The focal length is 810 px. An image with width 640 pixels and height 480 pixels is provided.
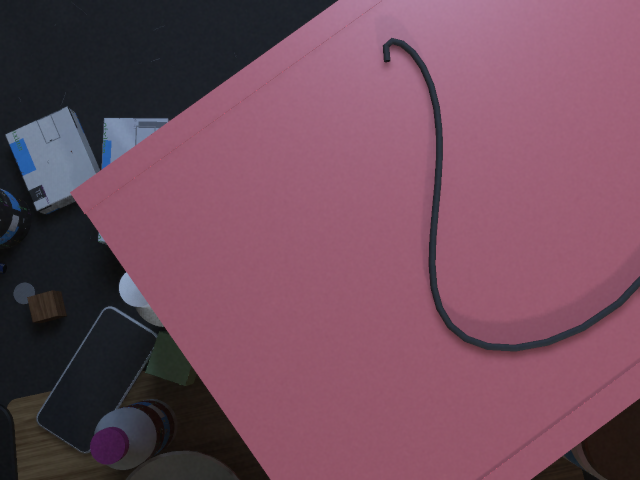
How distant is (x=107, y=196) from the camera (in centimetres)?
43.1

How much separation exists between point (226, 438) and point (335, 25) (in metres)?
0.520

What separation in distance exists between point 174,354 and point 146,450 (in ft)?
0.353

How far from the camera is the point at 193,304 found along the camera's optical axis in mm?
424

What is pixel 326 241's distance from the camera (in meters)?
0.425

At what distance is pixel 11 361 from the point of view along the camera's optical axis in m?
0.852

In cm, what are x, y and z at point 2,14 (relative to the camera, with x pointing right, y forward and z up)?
(-35.0, 89.5, 24.9)

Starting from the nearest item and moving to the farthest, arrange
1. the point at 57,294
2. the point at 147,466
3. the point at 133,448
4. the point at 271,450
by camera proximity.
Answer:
the point at 271,450 < the point at 133,448 < the point at 147,466 < the point at 57,294

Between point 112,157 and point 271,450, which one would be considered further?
point 112,157

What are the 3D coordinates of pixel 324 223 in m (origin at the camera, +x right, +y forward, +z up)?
(0.002, 0.426, 0.009)

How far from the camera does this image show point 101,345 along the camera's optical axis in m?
0.841

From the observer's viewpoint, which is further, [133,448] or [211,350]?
[133,448]

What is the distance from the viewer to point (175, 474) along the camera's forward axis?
0.821 metres

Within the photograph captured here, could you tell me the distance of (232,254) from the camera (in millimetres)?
426

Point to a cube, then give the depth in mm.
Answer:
(170,361), 802 mm

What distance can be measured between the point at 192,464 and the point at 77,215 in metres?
0.288

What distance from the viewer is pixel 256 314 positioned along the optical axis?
16.61 inches

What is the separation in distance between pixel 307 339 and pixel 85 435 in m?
0.497
